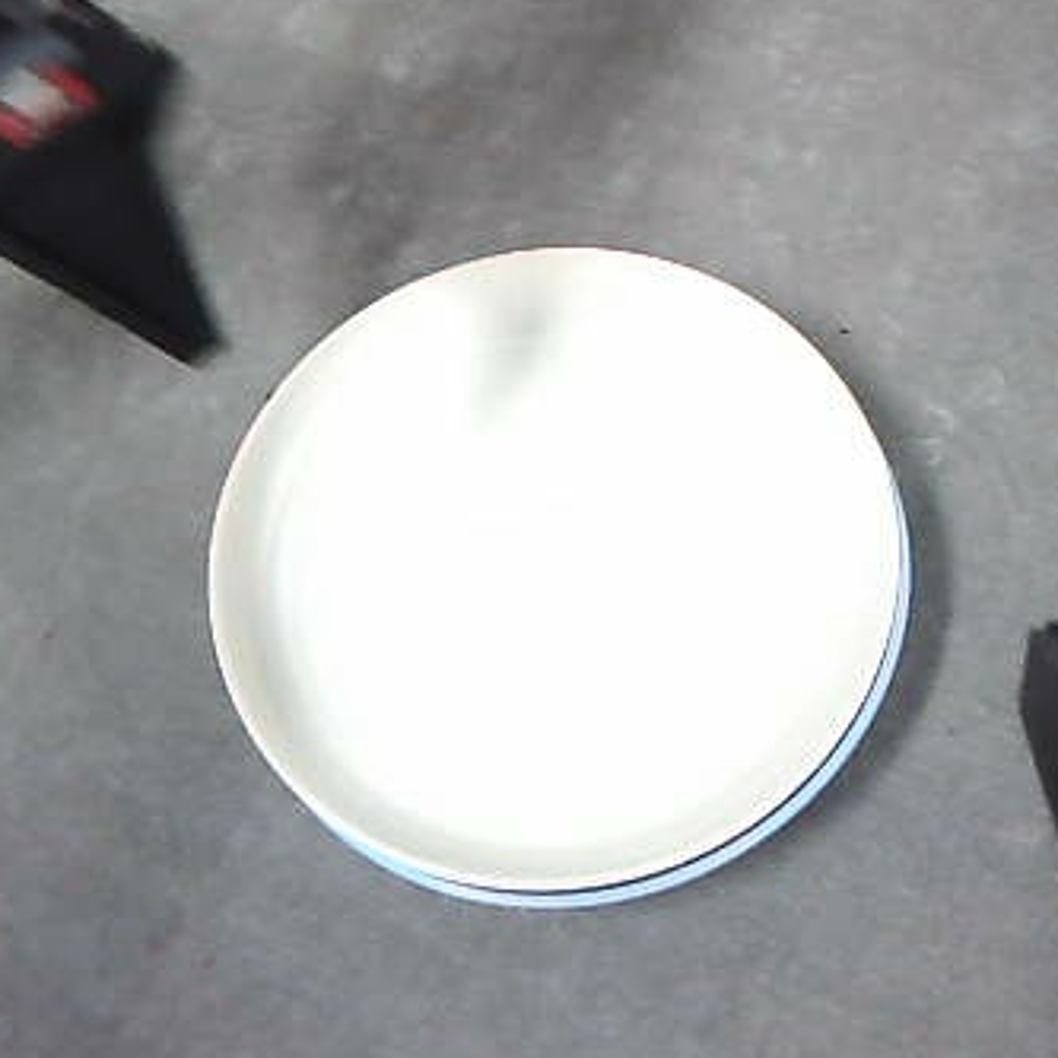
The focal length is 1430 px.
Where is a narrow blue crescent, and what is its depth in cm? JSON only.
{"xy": [891, 665], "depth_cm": 38.7}
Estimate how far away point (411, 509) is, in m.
0.460
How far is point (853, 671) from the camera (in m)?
0.389
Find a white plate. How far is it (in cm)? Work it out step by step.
Pixel: (560, 560)
Edge pixels: (210, 583), (903, 560)
Span in the image = √((903 − 210)² + (583 − 560)²) = 693 px
Physical span ≈ 20.8 cm
Distance from the camera = focal length × physical span ÷ span in the image = 1430 × 20.8 ÷ 693 = 42.9 cm
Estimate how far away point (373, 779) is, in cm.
40.7
